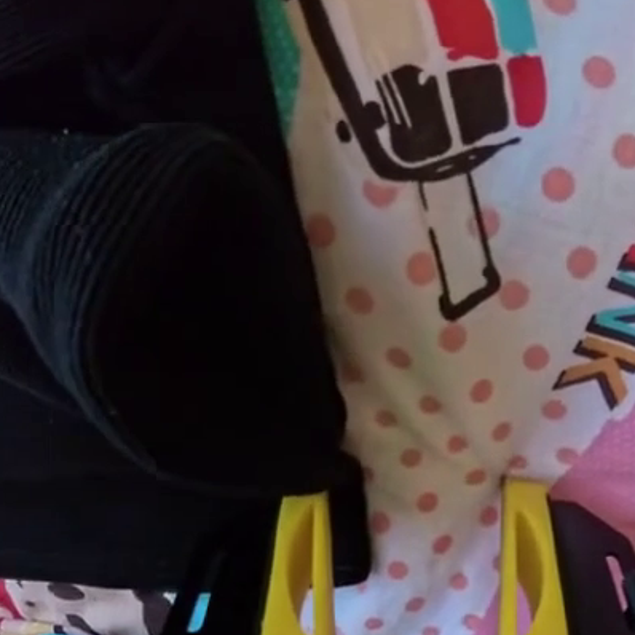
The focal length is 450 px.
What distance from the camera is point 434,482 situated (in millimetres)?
121

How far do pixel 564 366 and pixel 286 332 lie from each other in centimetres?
6.8

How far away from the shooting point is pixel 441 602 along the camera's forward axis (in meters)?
0.135

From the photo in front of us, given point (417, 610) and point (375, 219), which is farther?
point (417, 610)

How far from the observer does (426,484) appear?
122 mm

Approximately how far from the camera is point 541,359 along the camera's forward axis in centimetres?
10.2

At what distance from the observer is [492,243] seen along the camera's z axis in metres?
0.099

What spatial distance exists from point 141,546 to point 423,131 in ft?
0.506

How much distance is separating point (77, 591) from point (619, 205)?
0.832 feet

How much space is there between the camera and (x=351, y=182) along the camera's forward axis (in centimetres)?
10.2

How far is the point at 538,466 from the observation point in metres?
0.108

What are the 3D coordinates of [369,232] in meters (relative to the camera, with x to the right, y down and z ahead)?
(0.011, -0.020, 0.105)

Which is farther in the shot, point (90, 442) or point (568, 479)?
point (90, 442)

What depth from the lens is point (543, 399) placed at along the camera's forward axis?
0.343 feet

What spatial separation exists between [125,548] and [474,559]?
0.129 meters

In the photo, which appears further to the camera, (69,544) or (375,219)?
(69,544)

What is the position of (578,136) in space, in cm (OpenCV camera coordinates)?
(5.4, -4.5, 8.9)

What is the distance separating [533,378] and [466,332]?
0.069 feet

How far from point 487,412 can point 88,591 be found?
0.196 metres

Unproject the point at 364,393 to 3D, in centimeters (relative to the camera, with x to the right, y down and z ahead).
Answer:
(1.3, 2.0, 12.1)

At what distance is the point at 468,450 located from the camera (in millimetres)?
114
